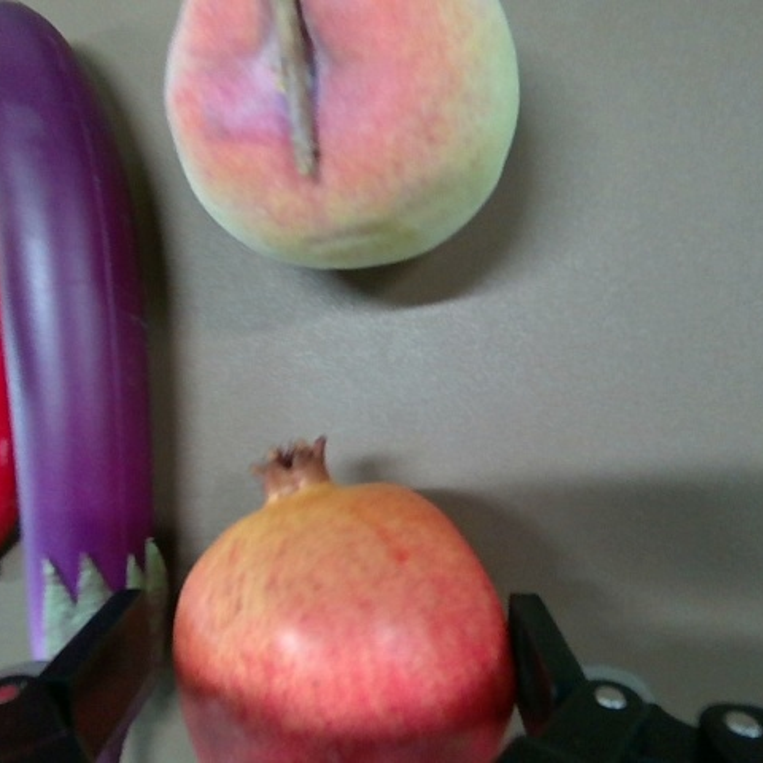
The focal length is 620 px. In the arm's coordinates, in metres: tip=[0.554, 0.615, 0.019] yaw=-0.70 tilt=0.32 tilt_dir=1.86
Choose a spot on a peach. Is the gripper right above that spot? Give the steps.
Peach: at (344, 127)
Going straight down, the gripper lands at: (333, 607)
Error right in the picture ≈ 0.019 m
Error up in the picture ≈ 0.108 m
Picture right, in the arm's axes = (cos(yaw), sin(yaw)) = (cos(-0.70), sin(-0.70)) = (0.765, -0.644)
Picture up, in the arm's axes = (-sin(yaw), cos(yaw)) = (0.644, 0.765)
Move = error right · picture right + error up · picture up = 0.019 · (0.765, -0.644) + 0.108 · (0.644, 0.765) = (0.084, 0.070) m
Goal = tip + move = (0.554, 0.615) + (0.084, 0.070) = (0.638, 0.685) m
Length of the move = √(0.084² + 0.070²) = 0.109 m
Lined up (within 0.02 m)? 0.109 ≥ 0.02, so no
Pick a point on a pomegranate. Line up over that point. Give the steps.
Pomegranate: at (340, 635)
Going straight down, the gripper lands at: (333, 607)
Error right in the picture ≈ 0.016 m
Error up in the picture ≈ 0.009 m (measured parallel to the ground, though from here the point appears below the landing spot)
Picture right, in the arm's axes = (cos(yaw), sin(yaw)) = (cos(-0.70), sin(-0.70)) = (0.765, -0.644)
Picture up, in the arm's axes = (-sin(yaw), cos(yaw)) = (0.644, 0.765)
Move = error right · picture right + error up · picture up = 0.016 · (0.765, -0.644) + 0.009 · (0.644, 0.765) = (0.018, -0.003) m
Goal = tip + move = (0.554, 0.615) + (0.018, -0.003) = (0.572, 0.612) m
Length of the move = √(0.018² + (-0.003)²) = 0.018 m
Lined up before the move (within 0.02 m)? 0.018 < 0.02, so yes
